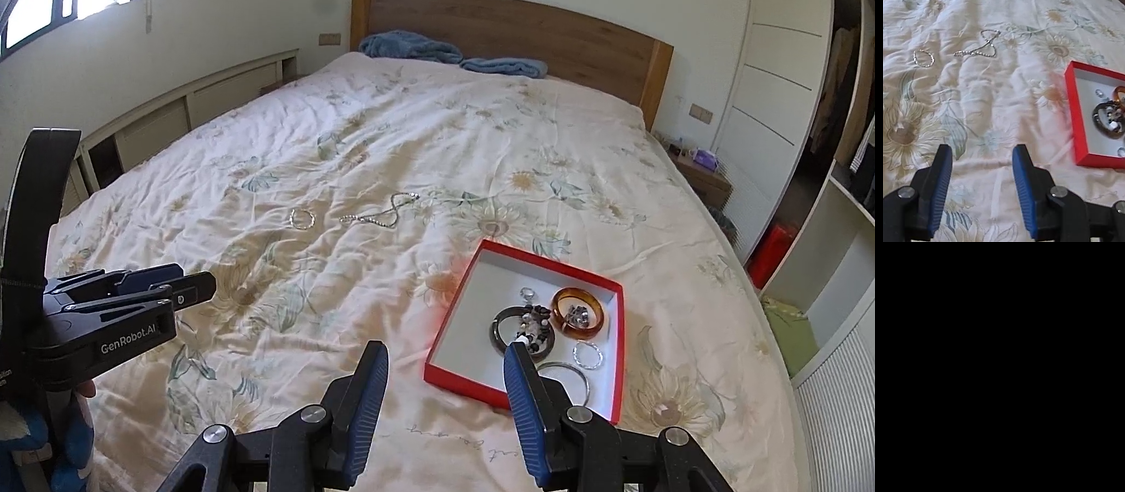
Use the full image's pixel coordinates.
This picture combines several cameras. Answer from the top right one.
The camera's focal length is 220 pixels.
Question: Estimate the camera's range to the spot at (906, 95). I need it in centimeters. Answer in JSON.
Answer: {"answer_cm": 33.1}

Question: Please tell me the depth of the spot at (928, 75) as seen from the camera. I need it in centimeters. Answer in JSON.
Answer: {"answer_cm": 37.0}

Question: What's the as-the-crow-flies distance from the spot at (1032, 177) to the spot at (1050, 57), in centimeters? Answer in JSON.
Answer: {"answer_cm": 41.2}

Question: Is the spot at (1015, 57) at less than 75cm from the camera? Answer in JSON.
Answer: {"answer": true}

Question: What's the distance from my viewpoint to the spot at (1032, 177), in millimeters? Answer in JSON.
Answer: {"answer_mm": 94}

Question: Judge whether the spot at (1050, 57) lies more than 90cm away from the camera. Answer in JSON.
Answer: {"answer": false}

